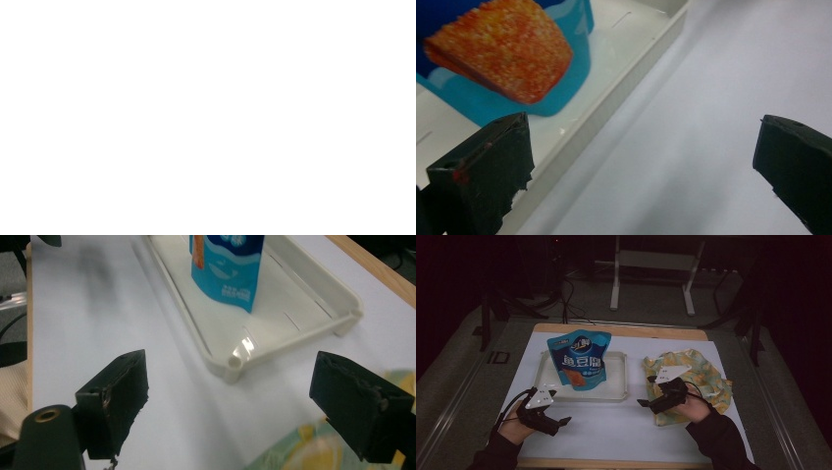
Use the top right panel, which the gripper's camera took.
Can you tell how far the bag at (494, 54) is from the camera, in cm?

Approximately 14.7 cm.

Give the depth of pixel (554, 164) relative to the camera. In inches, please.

Approximately 6.5 in.

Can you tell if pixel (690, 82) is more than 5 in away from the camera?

Yes.

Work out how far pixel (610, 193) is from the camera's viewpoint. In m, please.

Approximately 0.180 m.

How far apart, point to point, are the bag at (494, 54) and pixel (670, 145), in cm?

Approximately 14.5 cm.

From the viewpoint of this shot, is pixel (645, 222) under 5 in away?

No.

